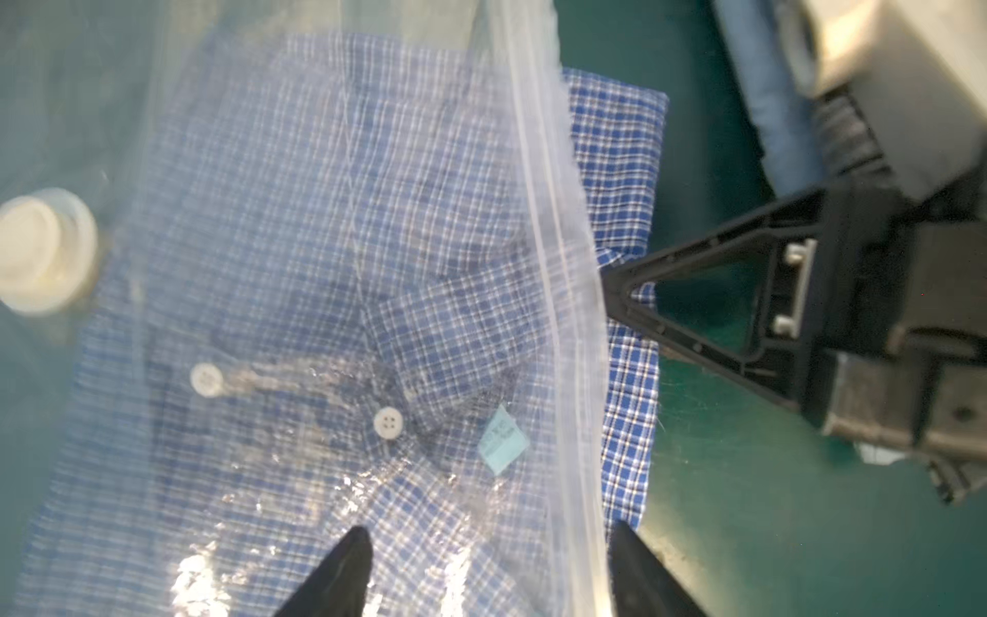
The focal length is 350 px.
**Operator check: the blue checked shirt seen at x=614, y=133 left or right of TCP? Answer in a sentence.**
The lateral correction needed for the blue checked shirt seen at x=614, y=133 is to the right.

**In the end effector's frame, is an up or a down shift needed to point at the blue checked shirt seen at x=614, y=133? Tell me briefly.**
You'd move up.

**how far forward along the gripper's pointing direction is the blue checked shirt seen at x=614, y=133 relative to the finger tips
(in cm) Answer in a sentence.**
Measured along the approach axis, the fingertips are short of the blue checked shirt seen at x=614, y=133 by 12.6 cm.

